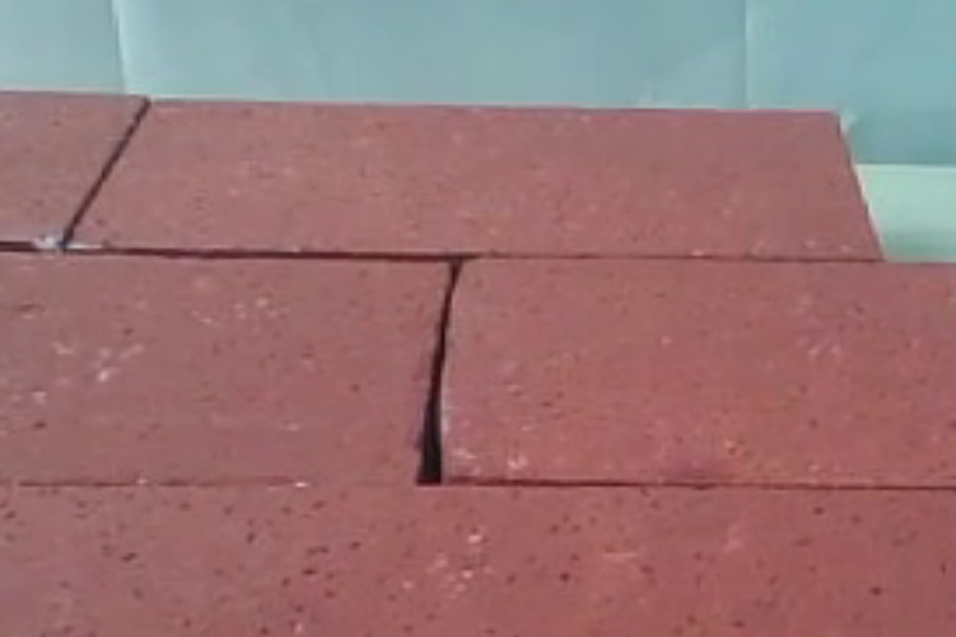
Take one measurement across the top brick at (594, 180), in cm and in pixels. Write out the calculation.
Real span: about 23.3 cm
Endpoints: (114, 177), (856, 183)
Span in the image = sqrt((856 - 114)^2 + (183 - 177)^2) = 742 px
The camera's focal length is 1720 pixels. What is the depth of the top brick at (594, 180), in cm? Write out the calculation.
Distance = focal length * real span / span in the image = 1720 * 23.3 / 742 = 54.0 cm
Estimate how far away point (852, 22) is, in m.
0.66
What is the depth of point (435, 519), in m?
0.39
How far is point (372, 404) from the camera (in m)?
0.43
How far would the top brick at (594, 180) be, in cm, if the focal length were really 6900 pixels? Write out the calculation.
Distance = focal length * real span / span in the image = 6900 * 23.3 / 742 = 216.7 cm
